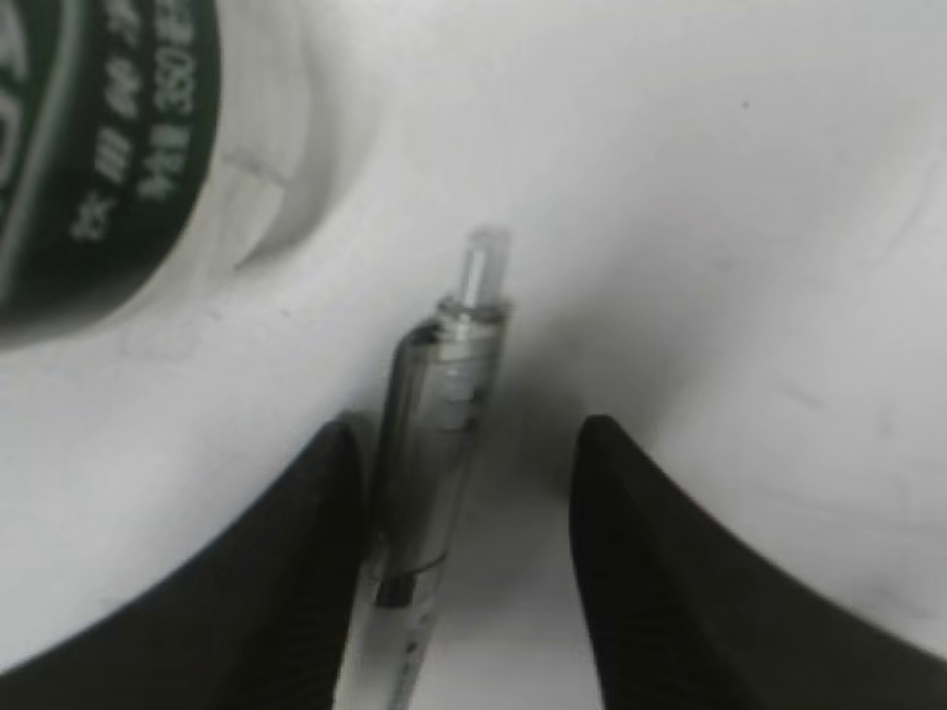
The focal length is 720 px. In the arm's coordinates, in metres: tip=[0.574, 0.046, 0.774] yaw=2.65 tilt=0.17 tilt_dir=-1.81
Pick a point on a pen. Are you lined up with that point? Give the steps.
Pen: pixel (437, 444)
Going straight down, the gripper lands at: (469, 479)
Error right in the picture ≈ -0.004 m
Error up in the picture ≈ 0.012 m
Picture right, in the arm's axes = (cos(yaw), sin(yaw)) = (cos(2.65), sin(2.65)) = (-0.882, 0.472)
Picture up, in the arm's axes = (-sin(yaw), cos(yaw)) = (-0.472, -0.882)
Move = error right × picture right + error up × picture up = -0.004 × (-0.882, 0.472) + 0.012 × (-0.472, -0.882) = (-0.002, -0.012) m
Target = tip + move = (0.574, 0.046) + (-0.002, -0.012) = (0.572, 0.034) m
Distance to move = √((-0.002)² + (-0.012)²) = 0.012 m
Lined up (within 0.02 m)? 0.012 < 0.02, so yes
